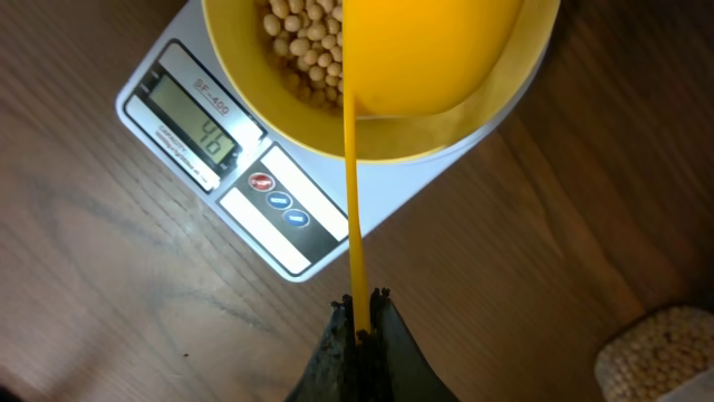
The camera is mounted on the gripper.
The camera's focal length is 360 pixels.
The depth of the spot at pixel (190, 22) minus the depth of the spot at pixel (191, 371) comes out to -9.0 centimeters.
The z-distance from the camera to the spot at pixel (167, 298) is 25.3 centimeters.
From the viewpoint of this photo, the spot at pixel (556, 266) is 23.2 centimeters away.
